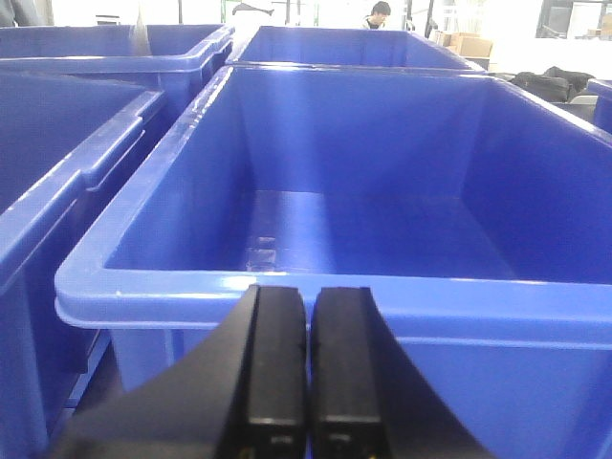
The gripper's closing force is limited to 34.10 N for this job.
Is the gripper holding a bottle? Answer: No, there is no bottle in the gripper.
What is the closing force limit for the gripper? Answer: 34.10 N
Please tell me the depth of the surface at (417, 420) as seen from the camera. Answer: From where the picture was taken, the surface at (417, 420) is about 7.0 cm away.
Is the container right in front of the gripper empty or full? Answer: It looks empty.
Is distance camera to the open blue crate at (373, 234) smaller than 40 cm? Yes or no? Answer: no
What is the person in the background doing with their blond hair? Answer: The person's hair looks dark, not blond.
